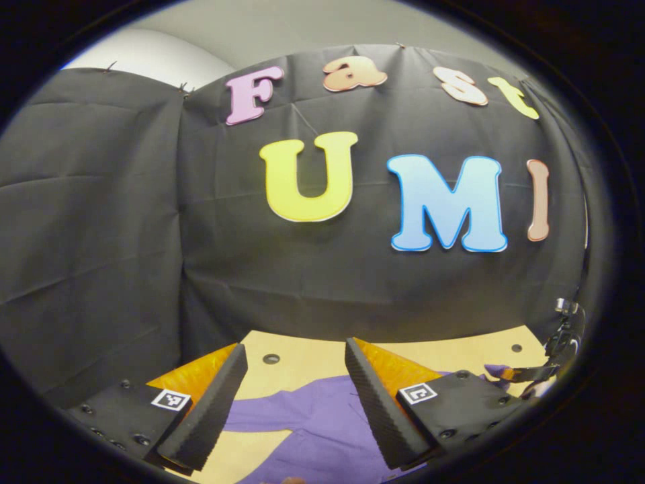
Between the light wooden bench at pixel (304, 366) and the spot at (160, 353), the one more in the foreground is the light wooden bench at pixel (304, 366).
The distance of the spot at (177, 181) from the spot at (460, 287) is about 1.421 meters.
From where the picture was taken, the spot at (362, 308) is about 0.730 meters away.
The spot at (177, 181) lies at roughly 0.947 meters from the camera.
The spot at (369, 257) lies at roughly 0.711 meters from the camera.
Depth comparison of the spot at (232, 195) and the spot at (460, 287): the farther is the spot at (232, 195).
